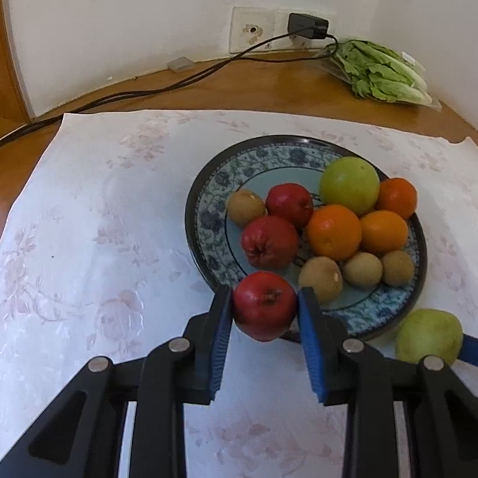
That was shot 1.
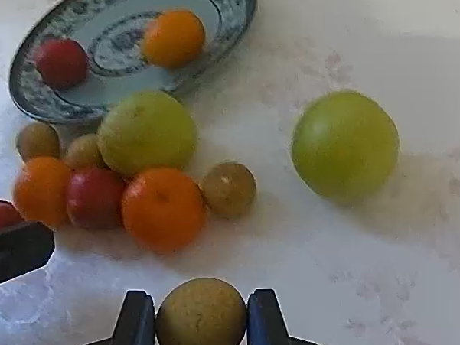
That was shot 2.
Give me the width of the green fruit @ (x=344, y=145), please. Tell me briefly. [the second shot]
I'd put it at 45 millimeters.
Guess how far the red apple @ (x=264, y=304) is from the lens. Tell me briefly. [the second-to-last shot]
The camera is 106 millimeters from the red apple @ (x=264, y=304).
